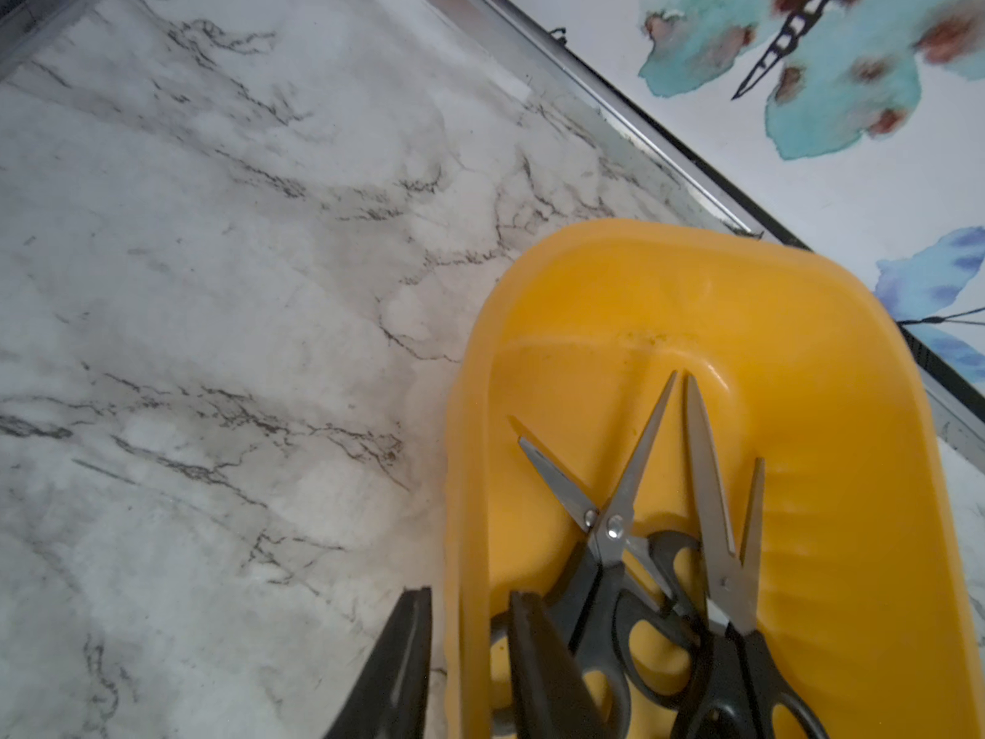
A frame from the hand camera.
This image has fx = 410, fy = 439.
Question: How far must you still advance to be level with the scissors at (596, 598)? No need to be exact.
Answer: 4 cm.

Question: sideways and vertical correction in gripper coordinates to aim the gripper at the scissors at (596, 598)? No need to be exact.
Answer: Right 5 cm / down 5 cm.

